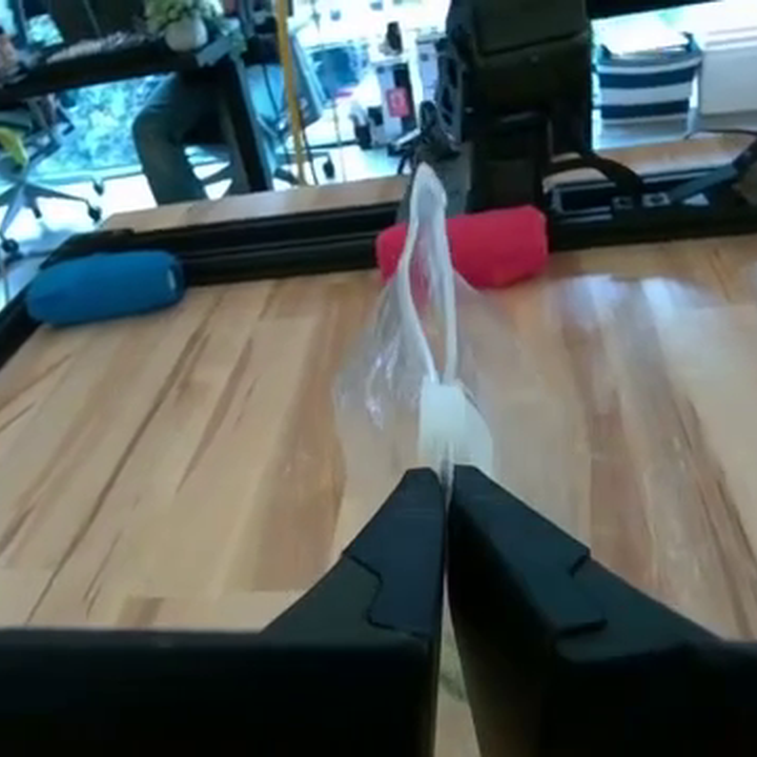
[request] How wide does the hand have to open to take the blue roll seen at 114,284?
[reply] around 1.9in
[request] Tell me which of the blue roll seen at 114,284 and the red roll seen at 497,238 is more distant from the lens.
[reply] the blue roll
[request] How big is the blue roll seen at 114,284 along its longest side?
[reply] around 4.6in
